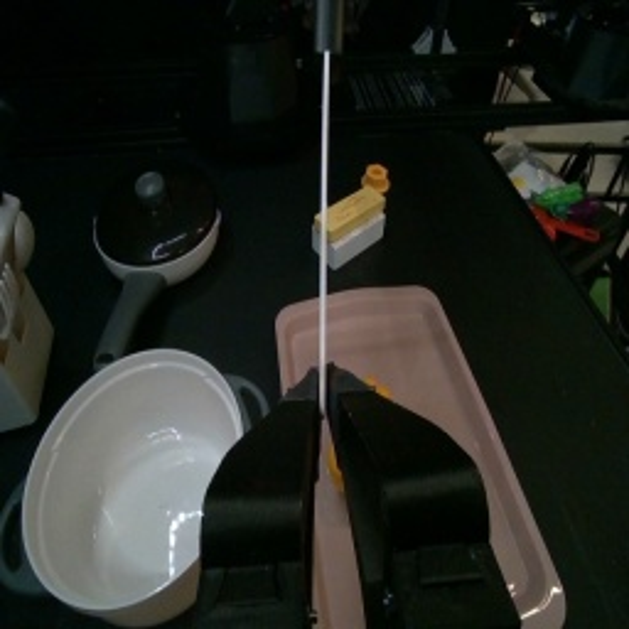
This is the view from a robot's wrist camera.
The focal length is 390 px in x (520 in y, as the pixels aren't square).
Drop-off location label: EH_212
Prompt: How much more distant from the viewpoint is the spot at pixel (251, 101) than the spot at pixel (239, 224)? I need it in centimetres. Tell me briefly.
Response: By about 6.9 cm.

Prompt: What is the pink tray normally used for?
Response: Holding or carrying things

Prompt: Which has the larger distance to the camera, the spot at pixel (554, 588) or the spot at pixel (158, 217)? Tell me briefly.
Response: Probably the spot at pixel (158, 217).

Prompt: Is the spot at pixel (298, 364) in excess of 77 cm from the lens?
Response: no

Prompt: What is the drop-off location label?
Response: The drop-off location label is EH_212.

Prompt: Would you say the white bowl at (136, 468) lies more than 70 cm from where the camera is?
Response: no

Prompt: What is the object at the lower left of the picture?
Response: It is a white pot with grey handles and no lid on it.

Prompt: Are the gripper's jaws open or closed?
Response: The gripper's jaws are closed or very nearly closed.

